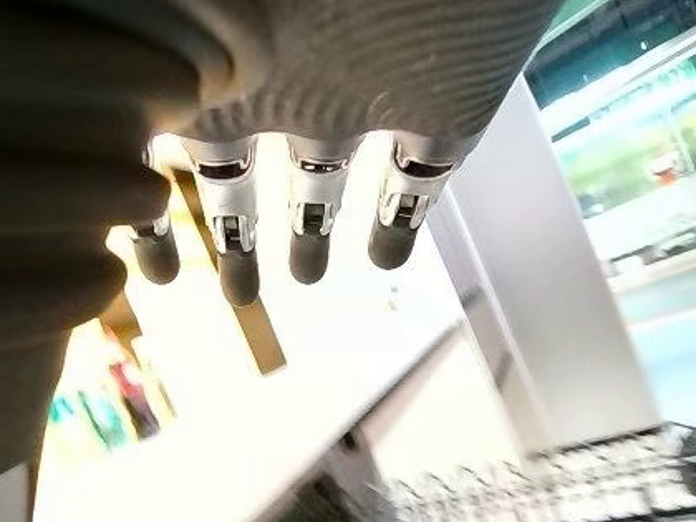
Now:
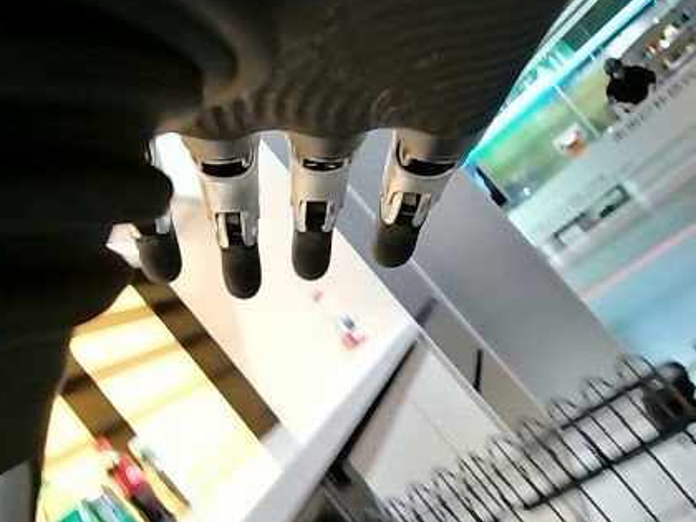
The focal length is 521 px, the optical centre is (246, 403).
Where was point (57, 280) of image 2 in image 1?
on the gripper
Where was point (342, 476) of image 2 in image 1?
[350, 442]
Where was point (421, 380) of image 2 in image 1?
[450, 367]
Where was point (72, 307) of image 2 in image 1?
on the gripper
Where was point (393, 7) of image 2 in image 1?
on the gripper
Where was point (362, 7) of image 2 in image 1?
on the gripper
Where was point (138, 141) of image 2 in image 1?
on the gripper
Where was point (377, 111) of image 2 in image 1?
on the gripper
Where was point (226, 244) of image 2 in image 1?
on the gripper
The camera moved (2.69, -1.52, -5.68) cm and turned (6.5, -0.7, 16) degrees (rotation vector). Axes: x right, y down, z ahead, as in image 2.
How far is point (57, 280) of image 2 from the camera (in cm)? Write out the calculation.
Match in image 1: it moves with the camera, so can't triangulate
Depth by eye ≈ 6.0 cm
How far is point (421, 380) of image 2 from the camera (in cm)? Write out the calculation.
Match in image 1: (450, 367)
Lens distortion: small
Corrected for the turn = (450, 367) rotated by (-6.5, 0.7, -16) degrees = (446, 370)
Disparity in x = 446 - 421 = 25 px
Pixels from centre = 446 - 246 = 200 px
Depth = (focal length * move right - pixels from centre * move ahead) / disparity = (521 * 2.69 - 200 * (-5.68)) / 25 = (1401.49 - (-1136)) / 25 = 2537.49 / 25 = 101.5 cm
